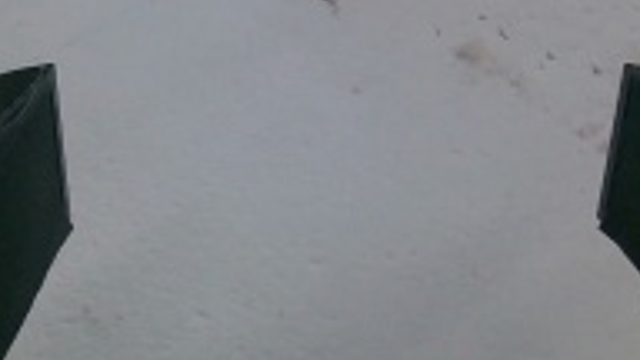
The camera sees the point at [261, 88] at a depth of 217mm.
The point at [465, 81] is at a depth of 222mm.
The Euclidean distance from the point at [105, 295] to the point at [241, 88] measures 75mm.
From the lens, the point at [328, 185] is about 197mm away.
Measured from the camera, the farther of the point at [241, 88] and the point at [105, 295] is the point at [241, 88].
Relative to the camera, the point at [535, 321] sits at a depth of 176mm.
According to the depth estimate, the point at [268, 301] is 176mm from the camera.
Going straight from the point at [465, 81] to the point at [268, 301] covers 94mm.
